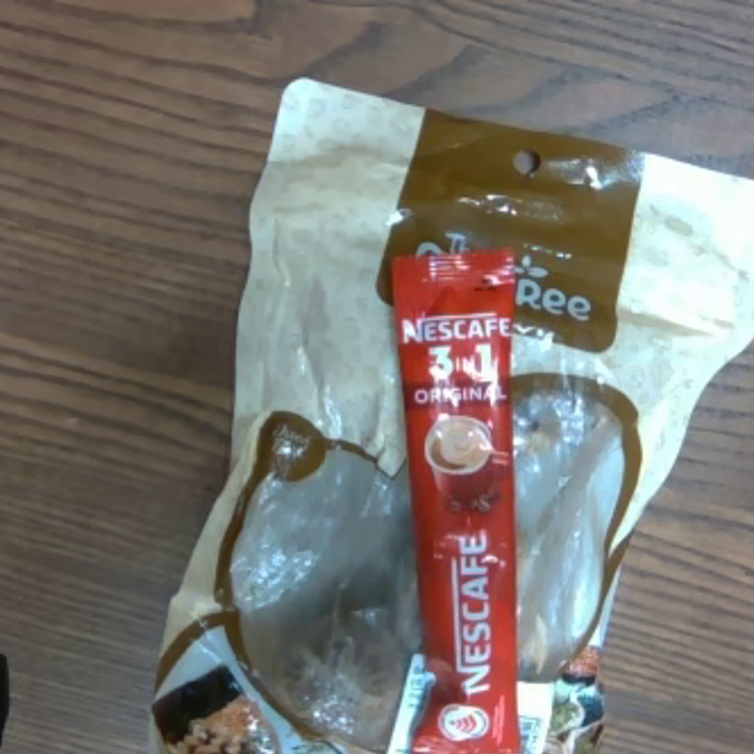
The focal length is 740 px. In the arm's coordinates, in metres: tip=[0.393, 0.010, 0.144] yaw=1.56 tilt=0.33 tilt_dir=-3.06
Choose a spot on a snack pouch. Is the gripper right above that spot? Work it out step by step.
Snack pouch: pixel (637, 235)
Where the gripper would land: (396, 472)
Error right in the picture ≈ 0.070 m
Error up in the picture ≈ 0.070 m
Picture right, in the arm's axes = (cos(yaw), sin(yaw)) = (cos(1.56), sin(1.56)) = (0.011, 1.000)
Picture up, in the arm's axes = (-sin(yaw), cos(yaw)) = (-1.000, 0.011)
Move = error right × picture right + error up × picture up = 0.070 × (0.011, 1.000) + 0.070 × (-1.000, 0.011) = (-0.069, 0.071) m
Goal = tip + move = (0.393, 0.010) + (-0.069, 0.071) = (0.324, 0.081) m
Distance to move = √((-0.069)² + 0.071²) = 0.099 m
Lined up (within 0.02 m)? 0.099 ≥ 0.02, so no
